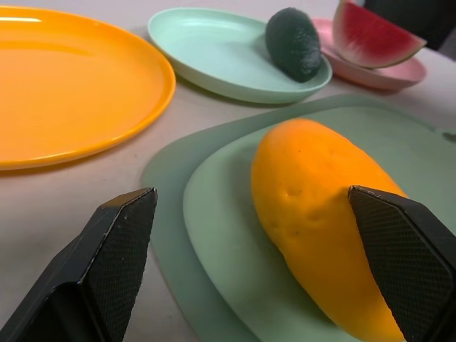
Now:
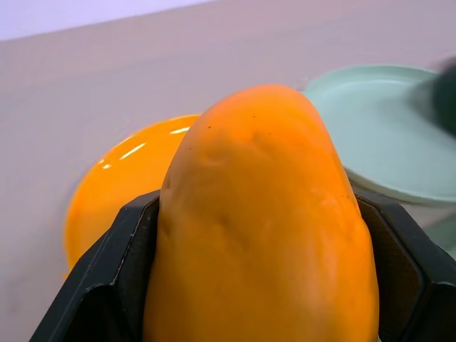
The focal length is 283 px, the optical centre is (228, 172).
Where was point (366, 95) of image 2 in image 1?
[222, 41]
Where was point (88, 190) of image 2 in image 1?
out of view
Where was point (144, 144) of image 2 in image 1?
out of view
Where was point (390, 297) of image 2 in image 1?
on the gripper
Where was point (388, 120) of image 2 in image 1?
[236, 58]
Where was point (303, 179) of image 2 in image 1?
moved
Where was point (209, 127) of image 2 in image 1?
moved
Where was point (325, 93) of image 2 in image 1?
[186, 34]
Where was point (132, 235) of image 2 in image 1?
on the gripper
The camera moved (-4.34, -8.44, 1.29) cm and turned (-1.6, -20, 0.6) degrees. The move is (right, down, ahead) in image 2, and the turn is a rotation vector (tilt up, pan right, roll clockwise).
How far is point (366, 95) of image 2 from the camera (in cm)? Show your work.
Same point in image 1: (222, 41)
Lens distortion: small
Corrected for the turn = (222, 41) rotated by (1.6, 20, -0.6) degrees = (323, 23)
Parallax in y = 23 - 95 = -72 px
Pixels from centre = 23 - 172 = -149 px
Depth = (focal length * move down - pixels from centre * move ahead) / parallax = (283 * (-8.44) - (-149) * 1.29) / (-72) = (-2388.52 - (-192.21)) / (-72) = -2196.31 / (-72) = 30.5 cm
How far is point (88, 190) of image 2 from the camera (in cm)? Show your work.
Same point in image 1: out of view, so can't triangulate
Depth ~ 22.3 cm
